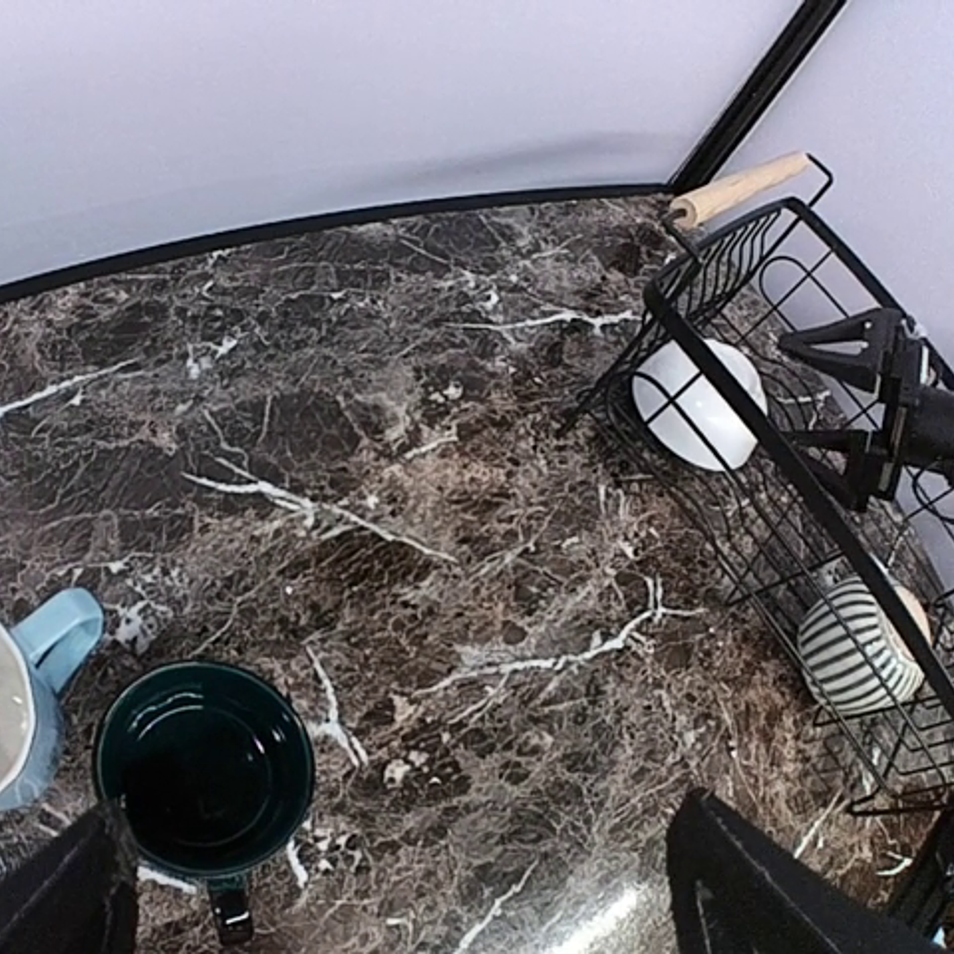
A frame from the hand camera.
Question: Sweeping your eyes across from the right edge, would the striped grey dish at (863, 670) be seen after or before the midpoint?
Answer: before

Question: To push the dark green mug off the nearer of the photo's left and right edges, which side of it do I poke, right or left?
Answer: right

